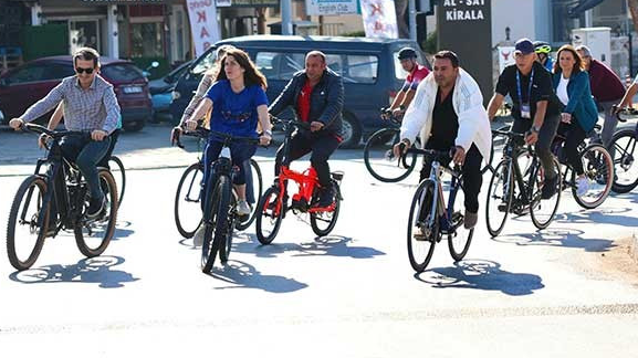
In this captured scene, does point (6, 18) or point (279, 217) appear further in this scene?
point (6, 18)

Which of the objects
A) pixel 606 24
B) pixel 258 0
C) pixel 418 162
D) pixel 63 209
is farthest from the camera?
pixel 606 24

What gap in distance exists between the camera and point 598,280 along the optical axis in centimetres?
1272

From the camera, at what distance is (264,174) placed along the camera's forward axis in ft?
77.5

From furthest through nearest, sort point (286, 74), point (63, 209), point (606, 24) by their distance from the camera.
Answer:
point (606, 24)
point (286, 74)
point (63, 209)

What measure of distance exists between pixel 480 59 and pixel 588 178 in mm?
14135

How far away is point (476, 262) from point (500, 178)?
2.25m

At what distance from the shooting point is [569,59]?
58.2 ft

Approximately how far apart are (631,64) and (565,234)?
3251 centimetres

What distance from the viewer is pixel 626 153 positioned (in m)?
19.8

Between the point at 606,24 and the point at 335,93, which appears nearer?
the point at 335,93

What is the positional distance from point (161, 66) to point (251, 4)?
5104 millimetres

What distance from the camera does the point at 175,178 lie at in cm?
2378

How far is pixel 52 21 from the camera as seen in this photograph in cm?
3977

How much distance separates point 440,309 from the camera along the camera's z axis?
11.3m

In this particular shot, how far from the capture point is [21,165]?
86.1ft

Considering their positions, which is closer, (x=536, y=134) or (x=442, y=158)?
(x=442, y=158)

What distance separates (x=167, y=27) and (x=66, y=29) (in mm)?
4865

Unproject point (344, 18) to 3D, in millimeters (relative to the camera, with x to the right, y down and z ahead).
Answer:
(902, -5704, 61776)

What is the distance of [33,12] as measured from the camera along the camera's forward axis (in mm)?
38538

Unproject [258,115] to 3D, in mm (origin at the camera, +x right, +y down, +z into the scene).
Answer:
(-502, -525, 14388)

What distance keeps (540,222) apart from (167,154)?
1250 cm

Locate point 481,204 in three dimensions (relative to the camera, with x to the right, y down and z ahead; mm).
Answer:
(1639, 261, 17685)
